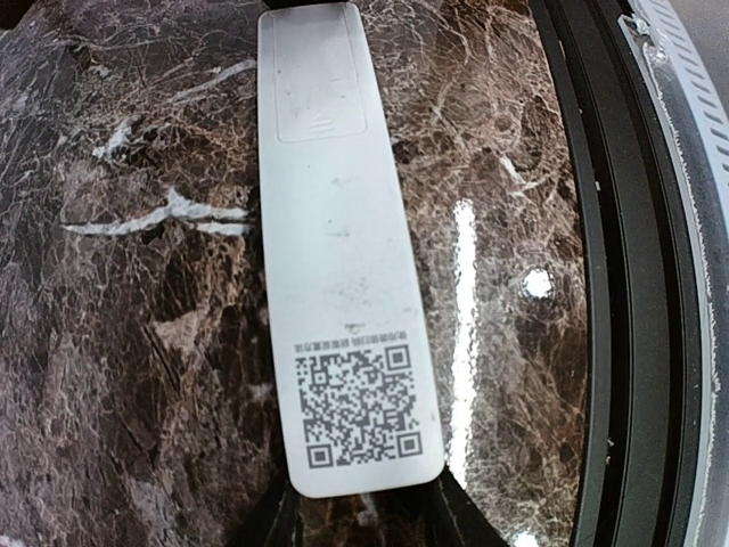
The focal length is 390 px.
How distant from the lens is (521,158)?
124mm

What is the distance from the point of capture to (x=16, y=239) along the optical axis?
11.1cm

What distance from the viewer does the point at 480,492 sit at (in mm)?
96

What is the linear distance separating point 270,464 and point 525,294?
8.9 centimetres

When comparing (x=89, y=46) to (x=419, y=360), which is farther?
(x=89, y=46)

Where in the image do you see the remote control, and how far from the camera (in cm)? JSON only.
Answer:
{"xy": [342, 262], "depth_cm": 9.0}

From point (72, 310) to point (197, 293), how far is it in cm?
4.7

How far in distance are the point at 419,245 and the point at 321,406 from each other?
56 mm

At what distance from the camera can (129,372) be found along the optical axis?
102 mm

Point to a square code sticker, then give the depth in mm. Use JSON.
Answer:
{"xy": [359, 405], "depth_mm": 81}

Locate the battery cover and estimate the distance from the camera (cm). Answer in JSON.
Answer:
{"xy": [322, 91], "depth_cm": 10.2}

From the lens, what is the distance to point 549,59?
5.46 inches

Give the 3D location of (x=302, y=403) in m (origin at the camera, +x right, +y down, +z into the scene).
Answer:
(-0.011, 0.028, 0.081)

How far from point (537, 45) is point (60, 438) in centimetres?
24.0

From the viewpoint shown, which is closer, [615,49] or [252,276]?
[252,276]

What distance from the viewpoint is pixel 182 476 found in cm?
9.5

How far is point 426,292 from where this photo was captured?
111 mm

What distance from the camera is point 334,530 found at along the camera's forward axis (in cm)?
9.3

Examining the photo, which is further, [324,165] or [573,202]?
[573,202]

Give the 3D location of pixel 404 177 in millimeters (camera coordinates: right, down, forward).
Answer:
(16, -31, 120)
